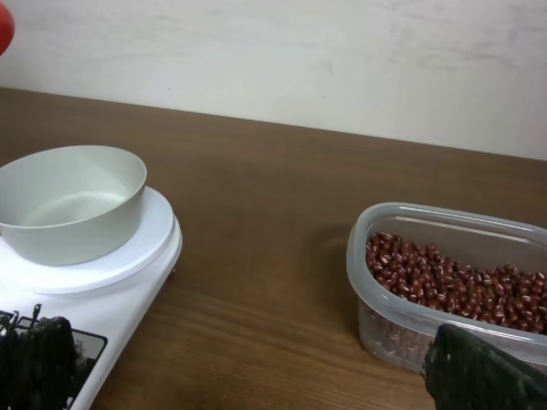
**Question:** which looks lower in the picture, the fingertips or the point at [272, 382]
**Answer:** The point at [272, 382].

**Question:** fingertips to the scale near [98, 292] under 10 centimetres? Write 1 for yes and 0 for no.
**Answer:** 0

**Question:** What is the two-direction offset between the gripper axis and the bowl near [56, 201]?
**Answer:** 18.1 centimetres to the left, 6.3 centimetres down.

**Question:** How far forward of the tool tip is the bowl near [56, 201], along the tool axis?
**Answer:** Around 22.8 centimetres.

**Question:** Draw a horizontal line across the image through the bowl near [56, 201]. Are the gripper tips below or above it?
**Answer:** Below.

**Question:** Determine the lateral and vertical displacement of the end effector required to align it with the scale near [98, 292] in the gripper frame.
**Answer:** 11.7 centimetres to the left, 10.0 centimetres down.

